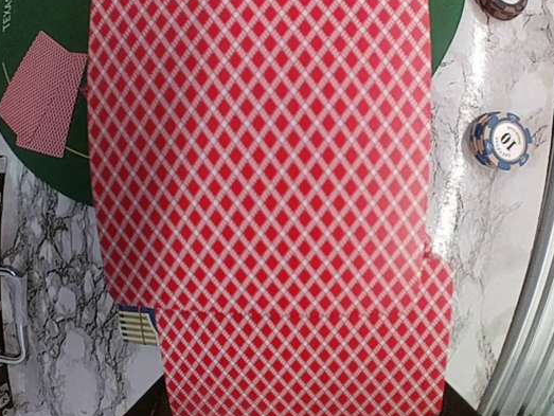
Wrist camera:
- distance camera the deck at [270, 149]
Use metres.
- 0.060 m
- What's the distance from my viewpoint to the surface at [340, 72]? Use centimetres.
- 5.6 cm
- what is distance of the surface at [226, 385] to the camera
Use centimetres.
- 7.0 cm
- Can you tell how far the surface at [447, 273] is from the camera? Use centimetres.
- 6.3 cm
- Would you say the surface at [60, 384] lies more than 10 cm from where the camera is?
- yes
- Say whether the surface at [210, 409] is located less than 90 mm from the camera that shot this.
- yes
